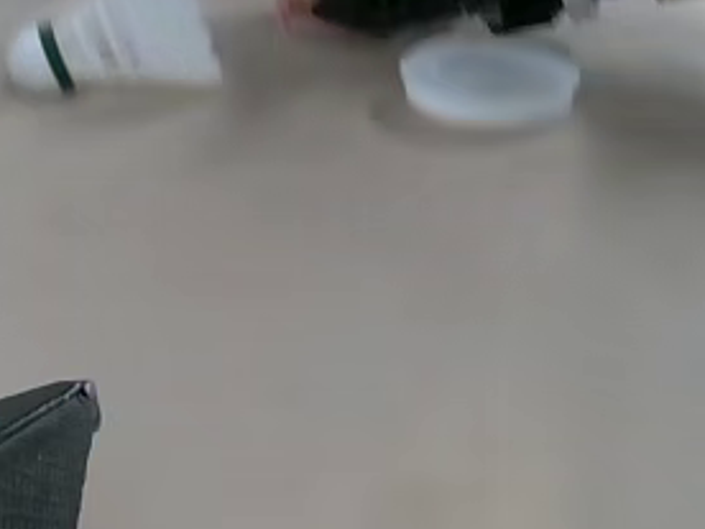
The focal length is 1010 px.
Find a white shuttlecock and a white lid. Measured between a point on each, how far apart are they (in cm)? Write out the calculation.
White shuttlecock: at (139, 31), depth ≈ 38.5 cm
White lid: at (468, 83), depth ≈ 39.5 cm
Difference in the image plane ≈ 12.8 cm
Depth difference = 39.5 − 38.5 = 1.0 cm
Total distance = √(difference in the image plane² + depth difference²) = √(12.8² + 1.0²) = 12.8 cm
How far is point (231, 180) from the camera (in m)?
0.329
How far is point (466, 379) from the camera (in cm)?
23.2
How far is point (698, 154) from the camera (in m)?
0.352
